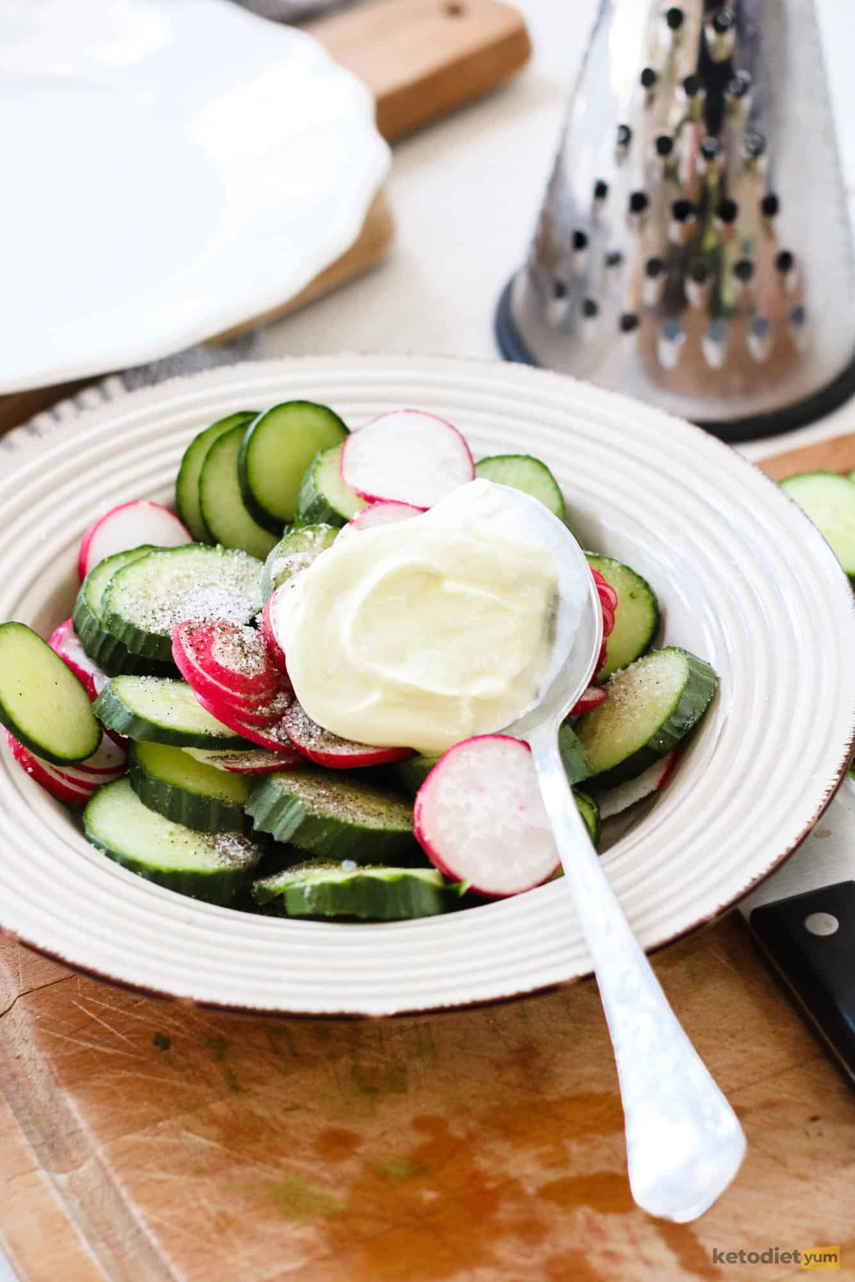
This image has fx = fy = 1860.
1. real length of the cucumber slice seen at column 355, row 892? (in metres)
About 0.043 m
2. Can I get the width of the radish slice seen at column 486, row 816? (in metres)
About 0.036 m
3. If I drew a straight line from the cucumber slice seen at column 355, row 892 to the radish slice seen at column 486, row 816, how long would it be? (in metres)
About 0.035 m
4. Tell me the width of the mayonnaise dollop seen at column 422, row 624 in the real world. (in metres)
About 0.055 m
